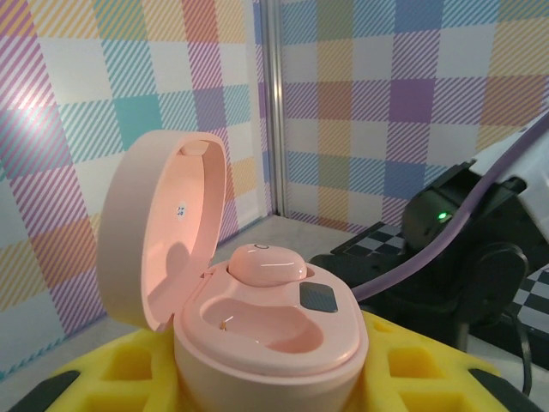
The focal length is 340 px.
Locate the pink earbud seen at 258,265 first; is the lid seen at 163,209 on its left or right side in the image? Left
Judging by the image, which way, down or up, should the pink charging case seen at 233,339 go to reach the lid seen at 163,209? Up
the spot where the pink earbud seen at 258,265 is: what camera-relative move (left/right, up/down, forward/back) gets the pink charging case seen at 233,339 there? Right: 0.4cm, then up: 0.9cm, then forward: 2.6cm
